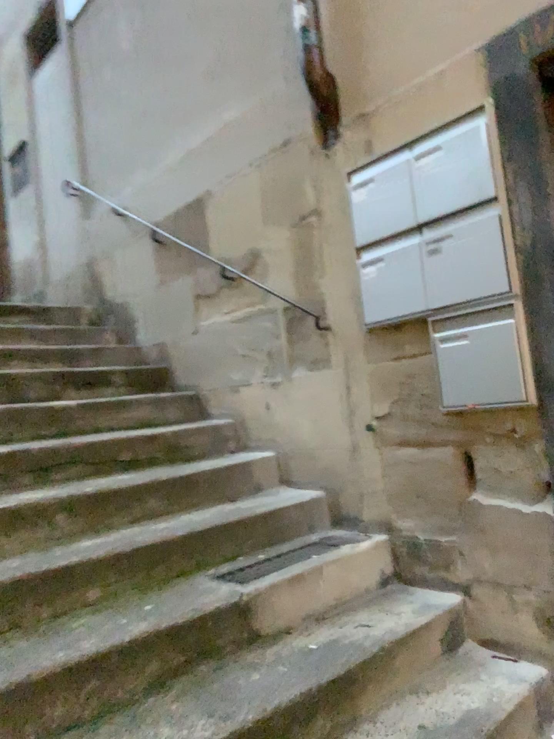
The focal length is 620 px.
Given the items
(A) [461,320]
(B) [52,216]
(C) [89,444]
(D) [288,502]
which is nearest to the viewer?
(A) [461,320]

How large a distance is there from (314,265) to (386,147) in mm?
576

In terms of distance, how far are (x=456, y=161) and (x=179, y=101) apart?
2.12m

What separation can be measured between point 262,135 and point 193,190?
0.70 metres

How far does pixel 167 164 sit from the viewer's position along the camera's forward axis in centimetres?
365

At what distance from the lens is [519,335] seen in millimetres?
1904

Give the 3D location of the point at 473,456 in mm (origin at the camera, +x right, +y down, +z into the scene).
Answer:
(672, 322, 2102)

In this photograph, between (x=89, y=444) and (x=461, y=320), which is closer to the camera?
(x=461, y=320)

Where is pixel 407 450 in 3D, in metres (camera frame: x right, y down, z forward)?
(0.49, 0.33, 2.30)

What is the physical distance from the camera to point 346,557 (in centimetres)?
216

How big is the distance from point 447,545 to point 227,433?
3.88 ft

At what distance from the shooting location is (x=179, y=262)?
3.53 meters

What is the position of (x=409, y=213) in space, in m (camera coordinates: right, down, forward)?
(0.48, -0.53, 2.21)

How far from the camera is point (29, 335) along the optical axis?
361 cm

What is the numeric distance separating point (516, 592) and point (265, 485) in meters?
1.12

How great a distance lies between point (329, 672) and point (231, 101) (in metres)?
2.68

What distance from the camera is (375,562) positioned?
225cm

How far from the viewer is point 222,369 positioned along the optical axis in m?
3.22

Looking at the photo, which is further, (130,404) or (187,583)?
(130,404)

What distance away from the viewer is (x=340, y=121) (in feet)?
8.26

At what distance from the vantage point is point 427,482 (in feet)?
7.31

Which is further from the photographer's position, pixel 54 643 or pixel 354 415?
pixel 354 415

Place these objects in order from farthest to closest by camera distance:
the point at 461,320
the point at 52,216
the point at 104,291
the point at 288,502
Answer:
the point at 52,216, the point at 104,291, the point at 288,502, the point at 461,320
